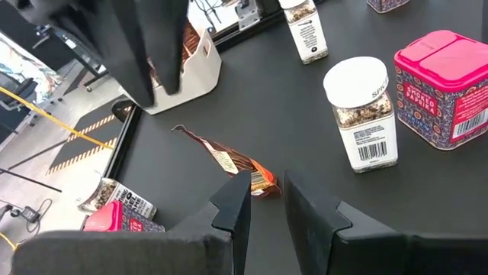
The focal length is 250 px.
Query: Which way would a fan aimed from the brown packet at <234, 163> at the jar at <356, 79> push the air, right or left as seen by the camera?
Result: Right.
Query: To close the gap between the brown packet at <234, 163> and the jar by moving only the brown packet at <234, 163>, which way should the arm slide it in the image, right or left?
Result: Right.
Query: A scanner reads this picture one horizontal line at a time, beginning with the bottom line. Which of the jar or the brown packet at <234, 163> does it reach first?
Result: The brown packet.
